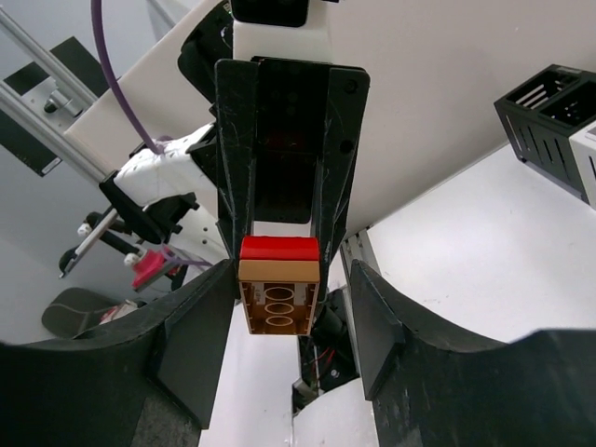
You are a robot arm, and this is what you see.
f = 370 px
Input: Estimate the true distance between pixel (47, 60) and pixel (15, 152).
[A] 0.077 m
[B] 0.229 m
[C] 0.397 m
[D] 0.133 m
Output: B
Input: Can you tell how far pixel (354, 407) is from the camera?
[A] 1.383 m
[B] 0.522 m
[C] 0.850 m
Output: B
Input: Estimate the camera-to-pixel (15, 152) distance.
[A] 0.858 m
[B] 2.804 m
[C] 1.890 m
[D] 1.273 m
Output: A
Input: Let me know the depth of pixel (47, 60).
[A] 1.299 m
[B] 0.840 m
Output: B
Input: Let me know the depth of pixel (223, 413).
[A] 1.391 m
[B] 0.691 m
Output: B
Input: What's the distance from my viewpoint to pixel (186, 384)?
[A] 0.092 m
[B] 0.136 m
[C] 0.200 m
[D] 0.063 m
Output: A
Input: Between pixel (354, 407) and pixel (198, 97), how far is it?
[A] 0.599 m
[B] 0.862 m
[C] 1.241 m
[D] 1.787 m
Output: A
